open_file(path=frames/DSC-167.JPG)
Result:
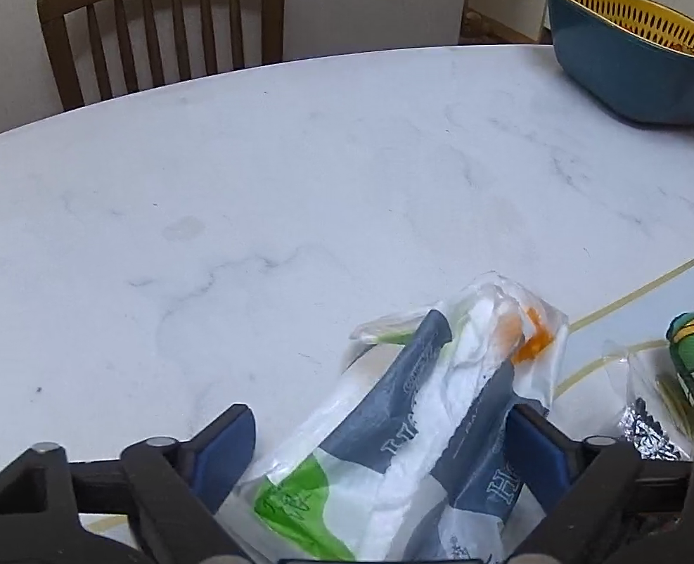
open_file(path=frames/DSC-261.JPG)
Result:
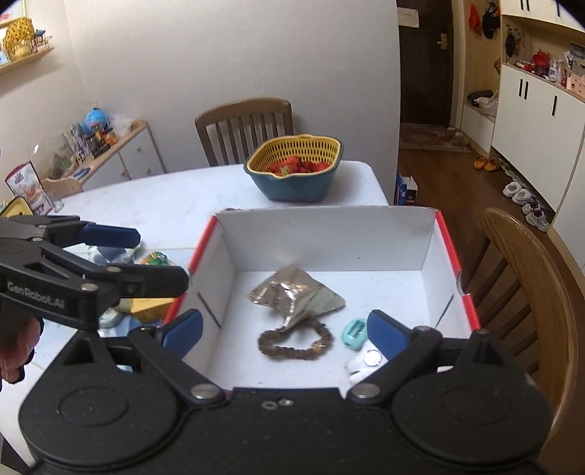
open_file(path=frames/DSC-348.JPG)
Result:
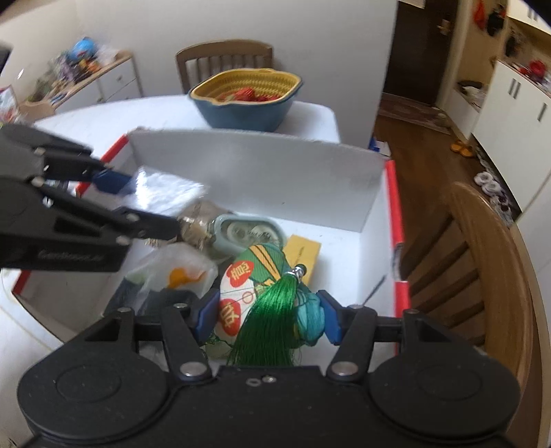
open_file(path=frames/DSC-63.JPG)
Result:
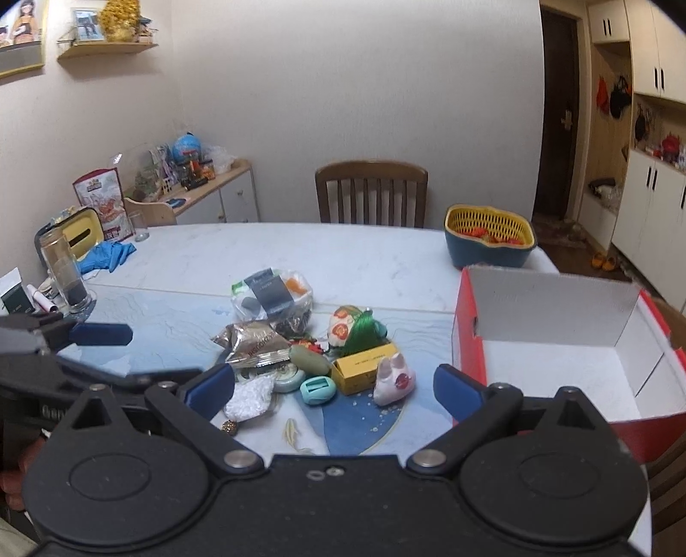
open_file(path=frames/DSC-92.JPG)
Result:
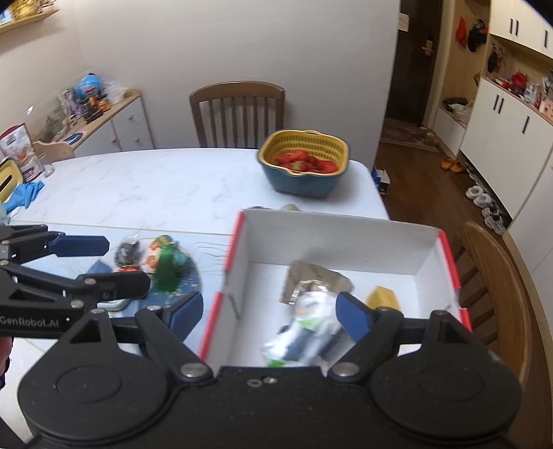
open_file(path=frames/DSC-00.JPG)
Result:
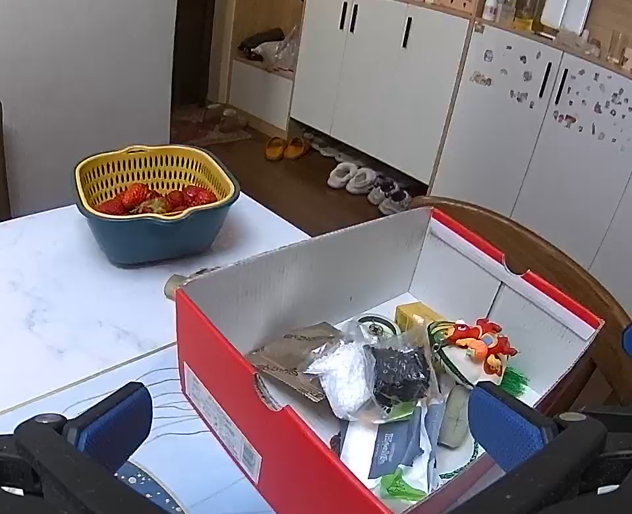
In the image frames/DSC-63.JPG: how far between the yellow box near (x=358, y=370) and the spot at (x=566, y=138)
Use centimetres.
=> 321.9 centimetres
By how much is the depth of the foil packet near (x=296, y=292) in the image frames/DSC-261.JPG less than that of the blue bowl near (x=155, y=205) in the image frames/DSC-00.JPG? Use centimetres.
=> 18.7 centimetres
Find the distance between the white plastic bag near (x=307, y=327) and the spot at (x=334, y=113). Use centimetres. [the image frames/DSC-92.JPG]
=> 121.6 centimetres
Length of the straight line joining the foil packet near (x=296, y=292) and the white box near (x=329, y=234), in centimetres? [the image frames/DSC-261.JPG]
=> 8.8 centimetres
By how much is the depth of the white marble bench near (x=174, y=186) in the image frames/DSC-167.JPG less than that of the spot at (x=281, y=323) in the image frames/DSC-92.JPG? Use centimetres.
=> 5.7 centimetres
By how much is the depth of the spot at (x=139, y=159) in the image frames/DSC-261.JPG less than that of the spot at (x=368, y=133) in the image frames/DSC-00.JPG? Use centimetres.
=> 124.4 centimetres
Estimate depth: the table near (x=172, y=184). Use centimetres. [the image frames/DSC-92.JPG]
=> 55.8 centimetres
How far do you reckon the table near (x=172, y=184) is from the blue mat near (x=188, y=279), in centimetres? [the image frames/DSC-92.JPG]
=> 26.9 centimetres
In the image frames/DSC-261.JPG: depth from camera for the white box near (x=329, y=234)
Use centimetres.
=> 34.1 centimetres
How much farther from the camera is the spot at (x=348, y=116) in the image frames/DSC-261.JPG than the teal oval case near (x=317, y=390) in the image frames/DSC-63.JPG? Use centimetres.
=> 84.9 centimetres
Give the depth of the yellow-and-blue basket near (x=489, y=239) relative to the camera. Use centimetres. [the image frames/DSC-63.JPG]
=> 50.0 centimetres
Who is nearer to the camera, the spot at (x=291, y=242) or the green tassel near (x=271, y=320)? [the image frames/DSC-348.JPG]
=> the green tassel near (x=271, y=320)
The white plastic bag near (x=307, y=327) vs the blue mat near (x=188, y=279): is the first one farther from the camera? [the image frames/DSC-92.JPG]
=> no
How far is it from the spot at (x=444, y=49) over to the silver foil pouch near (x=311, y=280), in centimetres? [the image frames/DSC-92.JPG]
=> 307.1 centimetres
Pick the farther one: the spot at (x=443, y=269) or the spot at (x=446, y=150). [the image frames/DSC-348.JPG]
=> the spot at (x=446, y=150)
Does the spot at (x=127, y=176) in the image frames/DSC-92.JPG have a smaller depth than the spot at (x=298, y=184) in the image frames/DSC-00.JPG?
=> yes
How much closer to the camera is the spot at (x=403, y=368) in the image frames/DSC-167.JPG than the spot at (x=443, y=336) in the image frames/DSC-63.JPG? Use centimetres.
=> 29.6 centimetres
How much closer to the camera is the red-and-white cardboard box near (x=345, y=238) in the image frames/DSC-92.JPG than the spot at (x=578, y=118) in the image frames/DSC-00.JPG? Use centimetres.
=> 129.8 centimetres
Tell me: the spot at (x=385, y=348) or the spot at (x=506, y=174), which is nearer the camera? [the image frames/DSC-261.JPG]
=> the spot at (x=385, y=348)
